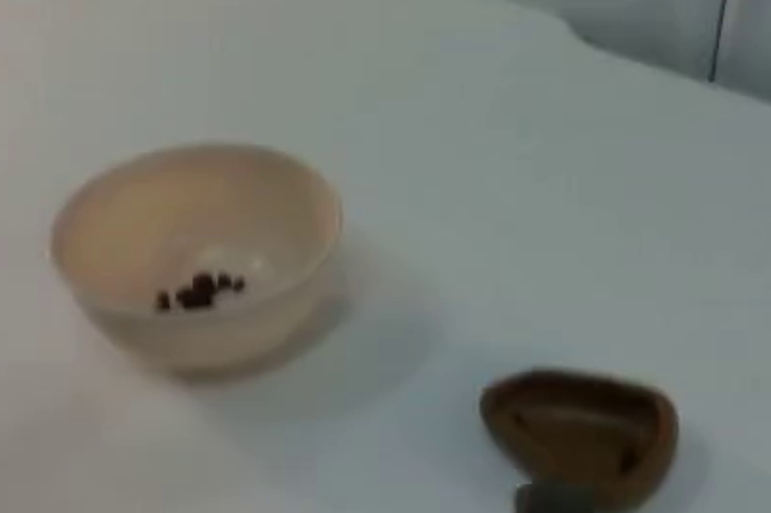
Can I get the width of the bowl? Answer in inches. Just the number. 5.5
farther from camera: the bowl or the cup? bowl
